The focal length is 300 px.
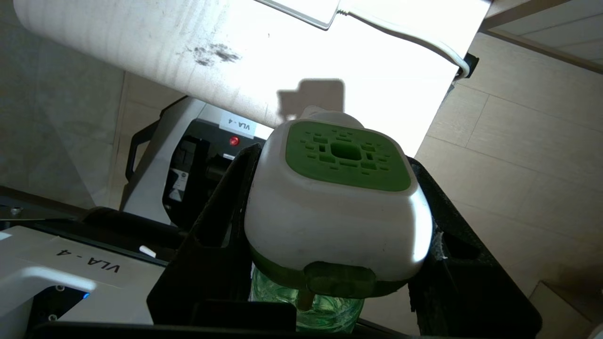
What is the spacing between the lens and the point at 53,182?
1.256m

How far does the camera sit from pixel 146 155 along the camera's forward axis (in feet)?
3.008

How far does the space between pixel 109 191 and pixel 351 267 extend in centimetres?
143.0

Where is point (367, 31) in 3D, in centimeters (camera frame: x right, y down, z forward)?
(6.6, -14.4, 31.5)

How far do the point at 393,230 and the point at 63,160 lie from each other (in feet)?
4.972

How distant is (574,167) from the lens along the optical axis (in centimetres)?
106.1

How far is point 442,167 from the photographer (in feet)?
3.597

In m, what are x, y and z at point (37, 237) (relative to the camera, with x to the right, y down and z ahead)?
(-0.281, 0.071, 0.317)

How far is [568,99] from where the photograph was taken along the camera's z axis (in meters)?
1.004

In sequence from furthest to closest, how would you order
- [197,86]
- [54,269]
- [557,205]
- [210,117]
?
[557,205]
[210,117]
[197,86]
[54,269]

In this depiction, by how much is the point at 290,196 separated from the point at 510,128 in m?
1.211

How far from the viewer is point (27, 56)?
1.091 meters

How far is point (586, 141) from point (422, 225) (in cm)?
134.3

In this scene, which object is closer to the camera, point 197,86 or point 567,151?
point 197,86

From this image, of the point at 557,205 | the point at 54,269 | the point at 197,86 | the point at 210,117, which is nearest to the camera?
the point at 54,269

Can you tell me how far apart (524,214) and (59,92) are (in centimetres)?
179.4

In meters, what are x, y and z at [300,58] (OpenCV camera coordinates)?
(-0.004, -0.119, 0.323)

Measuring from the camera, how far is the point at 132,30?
12.82 inches

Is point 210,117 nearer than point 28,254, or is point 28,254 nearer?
point 28,254

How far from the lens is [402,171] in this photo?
0.086m

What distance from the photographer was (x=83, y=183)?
1246 mm

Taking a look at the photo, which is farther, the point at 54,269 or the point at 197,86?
the point at 197,86

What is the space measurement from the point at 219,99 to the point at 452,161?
0.972m
